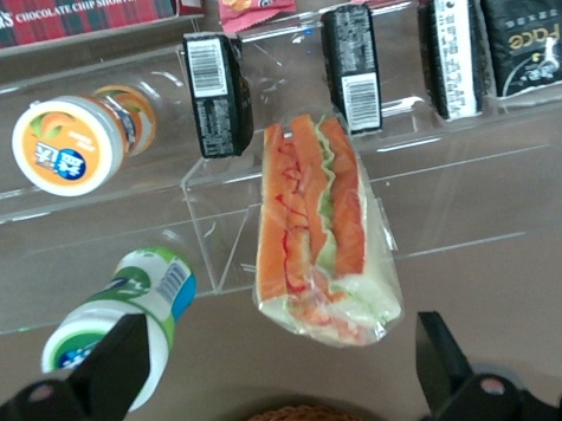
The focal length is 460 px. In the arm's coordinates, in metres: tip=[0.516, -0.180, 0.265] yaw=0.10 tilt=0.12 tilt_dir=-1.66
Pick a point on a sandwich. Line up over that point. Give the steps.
Sandwich: at (316, 231)
Going straight down, the gripper lands at: (292, 276)
Gap right in the image ≈ 0.009 m
Gap up in the image ≈ 0.012 m
Image right, in the arm's axes = (cos(yaw), sin(yaw)) = (cos(0.10), sin(0.10)) = (0.995, 0.100)
Image up, in the arm's axes = (-sin(yaw), cos(yaw)) = (-0.100, 0.995)
Move = gap right × image right + gap up × image up = 0.009 × (0.995, 0.100) + 0.012 × (-0.100, 0.995) = (0.008, 0.013) m
Goal = tip + move = (0.516, -0.180) + (0.008, 0.013) = (0.524, -0.167) m
Length of the move = √(0.008² + 0.013²) = 0.015 m
Lined up before moving (within 0.02 m)? 0.015 < 0.02, so yes
